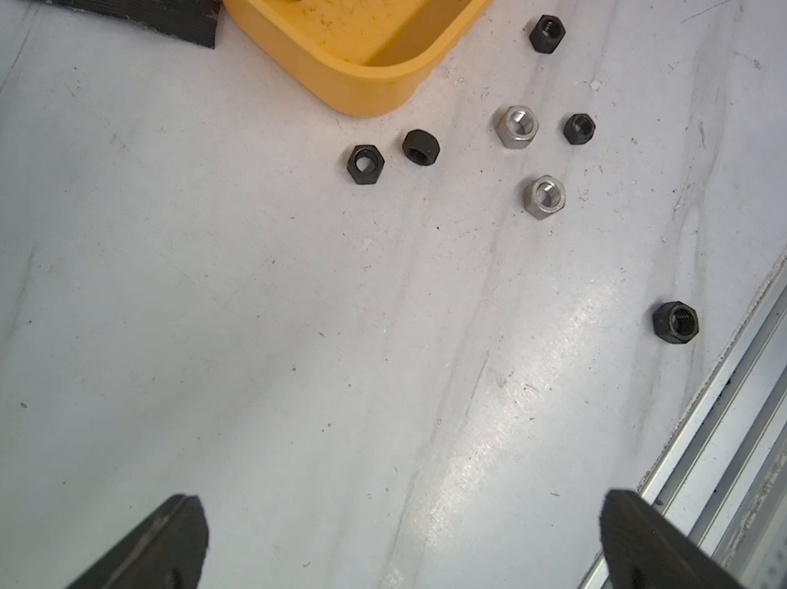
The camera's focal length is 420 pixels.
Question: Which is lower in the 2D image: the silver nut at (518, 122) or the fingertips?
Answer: the fingertips

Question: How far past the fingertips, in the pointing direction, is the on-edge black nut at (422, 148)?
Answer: roughly 20.0 cm

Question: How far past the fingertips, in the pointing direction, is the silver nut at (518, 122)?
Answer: roughly 23.9 cm

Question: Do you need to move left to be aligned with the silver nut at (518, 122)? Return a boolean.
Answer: false

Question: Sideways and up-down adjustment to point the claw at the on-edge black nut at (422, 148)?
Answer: right: 2.3 cm / up: 3.2 cm

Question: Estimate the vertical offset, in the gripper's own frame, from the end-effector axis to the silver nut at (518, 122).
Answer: up: 4.0 cm

